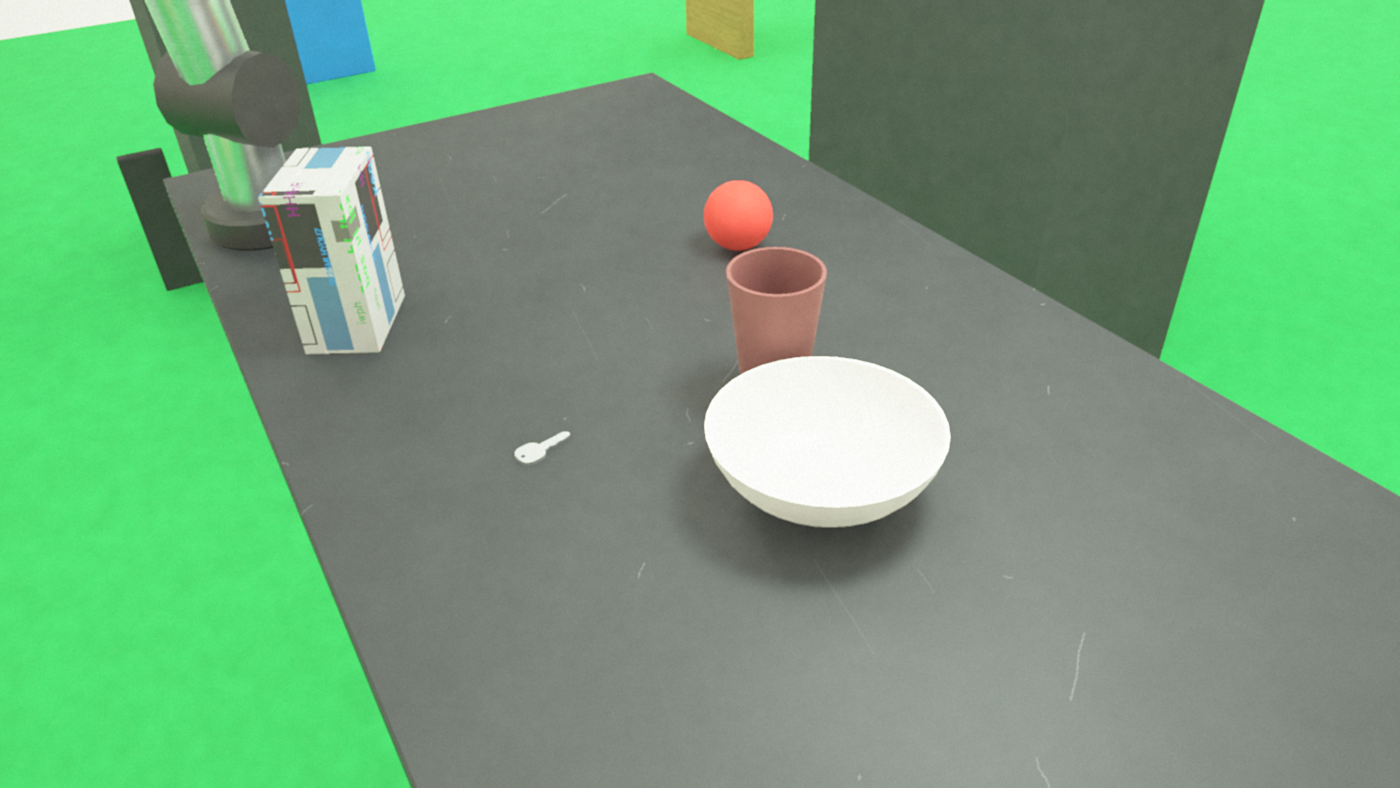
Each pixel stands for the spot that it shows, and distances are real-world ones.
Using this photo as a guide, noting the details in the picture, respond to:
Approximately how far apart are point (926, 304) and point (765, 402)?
0.255 metres

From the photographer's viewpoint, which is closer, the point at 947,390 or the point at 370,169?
the point at 947,390

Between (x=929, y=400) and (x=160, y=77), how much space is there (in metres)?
0.825

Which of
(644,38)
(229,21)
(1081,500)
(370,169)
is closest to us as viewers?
(1081,500)

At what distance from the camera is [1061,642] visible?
634 millimetres

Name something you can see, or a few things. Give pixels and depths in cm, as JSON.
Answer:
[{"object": "ball", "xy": [738, 215], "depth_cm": 101.3}, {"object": "cup", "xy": [774, 315], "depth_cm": 78.1}]

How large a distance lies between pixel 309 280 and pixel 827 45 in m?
1.429

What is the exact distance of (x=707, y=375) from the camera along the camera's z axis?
2.882ft

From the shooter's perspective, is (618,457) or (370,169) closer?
(618,457)

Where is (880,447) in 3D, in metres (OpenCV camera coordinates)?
(0.138, 0.041, 0.776)

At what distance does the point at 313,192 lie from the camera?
833mm

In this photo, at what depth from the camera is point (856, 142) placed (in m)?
2.049

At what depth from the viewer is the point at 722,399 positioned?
76.1 centimetres

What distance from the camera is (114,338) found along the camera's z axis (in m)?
2.317

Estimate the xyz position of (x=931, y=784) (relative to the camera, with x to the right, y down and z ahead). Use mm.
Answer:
(127, 215, 557)

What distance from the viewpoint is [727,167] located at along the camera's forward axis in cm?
123.4

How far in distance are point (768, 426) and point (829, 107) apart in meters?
1.453

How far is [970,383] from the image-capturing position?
859mm
